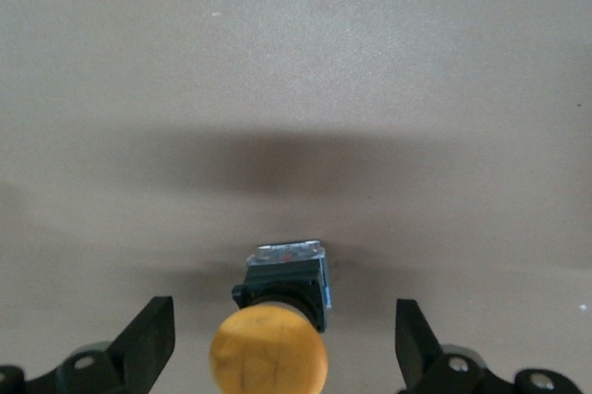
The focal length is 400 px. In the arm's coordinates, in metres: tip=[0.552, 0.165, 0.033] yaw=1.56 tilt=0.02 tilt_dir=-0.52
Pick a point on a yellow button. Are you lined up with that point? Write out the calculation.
Yellow button: at (267, 353)
Spot straight below the gripper: (288, 310)
Offset right in the image ~ -0.004 m
Offset up in the image ~ 0.007 m (measured parallel to the ground, though from here the point appears below the landing spot)
Image right, in the arm's axes = (cos(yaw), sin(yaw)) = (cos(1.56), sin(1.56)) = (0.011, 1.000)
Image up, in the arm's axes = (-sin(yaw), cos(yaw)) = (-1.000, 0.011)
Move = offset right * image right + offset up * image up = -0.004 * (0.011, 1.000) + 0.007 * (-1.000, 0.011) = (-0.007, -0.004) m
Target = tip + move = (0.552, 0.165) + (-0.007, -0.004) = (0.545, 0.161) m
Length of the move = sqrt((-0.007)**2 + (-0.004)**2) = 0.008 m
Lined up (within 0.02 m)? 0.008 < 0.02, so yes
